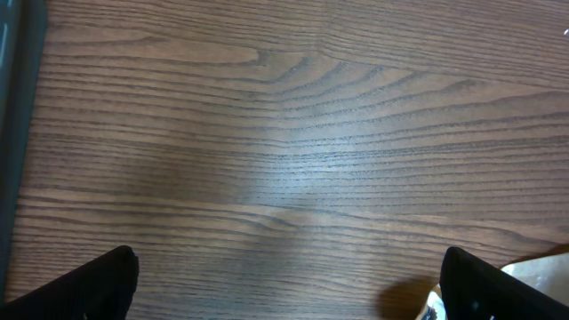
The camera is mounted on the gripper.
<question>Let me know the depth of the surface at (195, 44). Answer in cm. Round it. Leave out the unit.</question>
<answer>23</answer>
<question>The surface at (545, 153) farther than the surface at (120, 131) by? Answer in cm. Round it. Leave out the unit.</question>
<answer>4</answer>
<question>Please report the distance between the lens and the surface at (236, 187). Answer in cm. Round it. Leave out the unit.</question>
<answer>22</answer>
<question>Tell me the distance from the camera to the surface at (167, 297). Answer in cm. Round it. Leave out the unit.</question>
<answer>21</answer>
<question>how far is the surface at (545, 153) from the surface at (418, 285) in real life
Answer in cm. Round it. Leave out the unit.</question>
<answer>16</answer>
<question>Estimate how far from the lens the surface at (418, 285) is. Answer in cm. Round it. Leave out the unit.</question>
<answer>23</answer>
